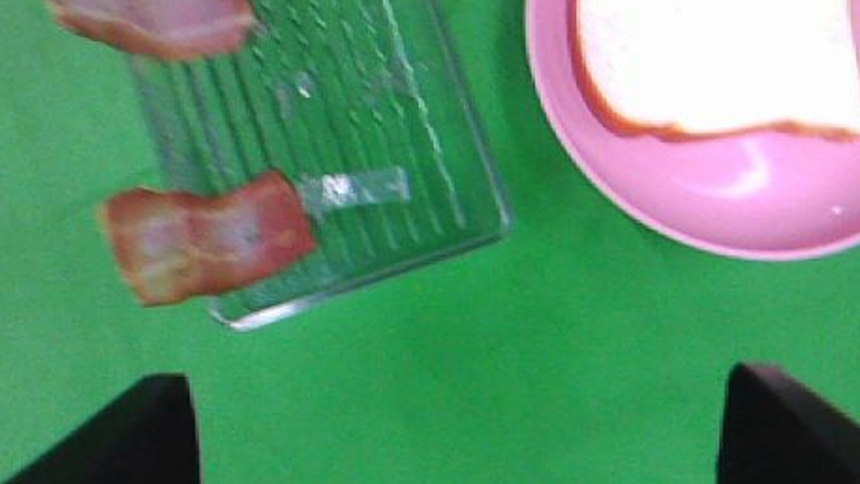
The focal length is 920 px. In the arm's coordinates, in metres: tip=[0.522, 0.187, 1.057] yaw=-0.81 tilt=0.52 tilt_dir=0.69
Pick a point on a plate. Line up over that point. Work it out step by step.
Plate: at (767, 196)
Going straight down, the gripper lands at: (412, 363)
Error right in the picture ≈ 0.168 m
Error up in the picture ≈ 0.081 m
Picture right, in the arm's axes = (cos(yaw), sin(yaw)) = (cos(-0.81), sin(-0.81)) = (0.689, -0.724)
Picture up, in the arm's axes = (-sin(yaw), cos(yaw)) = (0.724, 0.689)
Move = error right × picture right + error up × picture up = 0.168 × (0.689, -0.724) + 0.081 × (0.724, 0.689) = (0.174, -0.066) m
Goal = tip + move = (0.522, 0.187) + (0.174, -0.066) = (0.696, 0.121) m
Length of the move = √(0.174² + (-0.066)²) = 0.186 m
Lined up to begin with (within 0.02 m)? 0.186 ≥ 0.02, so no
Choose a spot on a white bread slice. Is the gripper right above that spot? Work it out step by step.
White bread slice: at (712, 25)
Going straight down, the gripper lands at: (412, 363)
Error right in the picture ≈ 0.138 m
Error up in the picture ≈ 0.159 m
Picture right, in the arm's axes = (cos(yaw), sin(yaw)) = (cos(-0.81), sin(-0.81)) = (0.689, -0.724)
Picture up, in the arm's axes = (-sin(yaw), cos(yaw)) = (0.724, 0.689)
Move = error right × picture right + error up × picture up = 0.138 × (0.689, -0.724) + 0.159 × (0.724, 0.689) = (0.210, 0.010) m
Goal = tip + move = (0.522, 0.187) + (0.210, 0.010) = (0.732, 0.197) m
Length of the move = √(0.210² + 0.010²) = 0.210 m
Lined up (within 0.02 m)? 0.210 ≥ 0.02, so no
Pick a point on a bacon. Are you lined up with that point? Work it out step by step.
Bacon: at (183, 8)
Going straight down, the gripper lands at: (412, 363)
Error right in the picture ≈ -0.112 m
Error up in the picture ≈ 0.165 m
Picture right, in the arm's axes = (cos(yaw), sin(yaw)) = (cos(-0.81), sin(-0.81)) = (0.689, -0.724)
Picture up, in the arm's axes = (-sin(yaw), cos(yaw)) = (0.724, 0.689)
Move = error right × picture right + error up × picture up = -0.112 × (0.689, -0.724) + 0.165 × (0.724, 0.689) = (0.042, 0.195) m
Goal = tip + move = (0.522, 0.187) + (0.042, 0.195) = (0.564, 0.382) m
Length of the move = √(0.042² + 0.195²) = 0.199 m
Lined up (within 0.02 m)? 0.199 ≥ 0.02, so no
